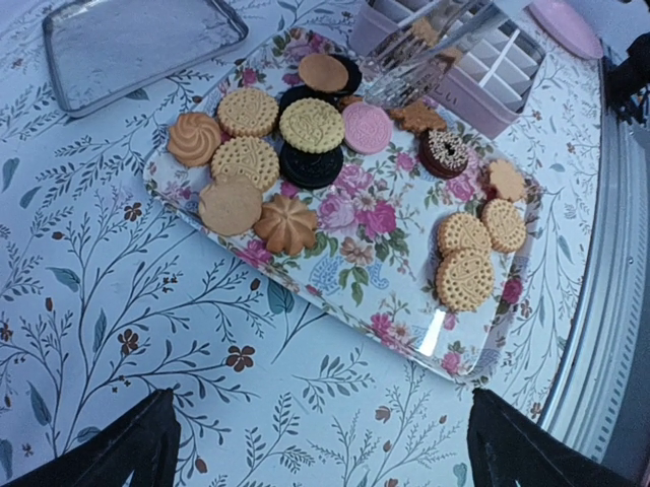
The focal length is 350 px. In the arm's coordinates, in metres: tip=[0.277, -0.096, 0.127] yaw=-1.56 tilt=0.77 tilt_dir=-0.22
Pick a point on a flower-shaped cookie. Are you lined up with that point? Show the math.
Flower-shaped cookie: at (287, 223)
Where the gripper would land, going straight down: (282, 375)
Error right in the image ~ 0.001 m
Error up in the image ~ 0.098 m
Image right, in the arm's axes = (cos(yaw), sin(yaw)) = (cos(-1.56), sin(-1.56)) = (0.011, -1.000)
Image up, in the arm's axes = (-sin(yaw), cos(yaw)) = (1.000, 0.011)
Move = error right * image right + error up * image up = 0.001 * (0.011, -1.000) + 0.098 * (1.000, 0.011) = (0.098, 0.000) m
New position = tip + move = (0.277, -0.096) + (0.098, 0.000) = (0.375, -0.096) m
Distance to move = sqrt(0.098**2 + 0.000**2) = 0.098 m
Lined up (within 0.02 m)? 0.098 >= 0.02, so no
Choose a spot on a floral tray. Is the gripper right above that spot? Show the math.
Floral tray: at (369, 271)
Where the gripper would land, going straight down: (282, 375)
Error right in the image ~ 0.060 m
Error up in the image ~ 0.071 m
Image right, in the arm's axes = (cos(yaw), sin(yaw)) = (cos(-1.56), sin(-1.56)) = (0.011, -1.000)
Image up, in the arm's axes = (-sin(yaw), cos(yaw)) = (1.000, 0.011)
Move = error right * image right + error up * image up = 0.060 * (0.011, -1.000) + 0.071 * (1.000, 0.011) = (0.072, -0.059) m
New position = tip + move = (0.277, -0.096) + (0.072, -0.059) = (0.349, -0.155) m
Distance to move = sqrt(0.072**2 + (-0.059)**2) = 0.093 m
Lined up (within 0.02 m)? 0.093 >= 0.02, so no
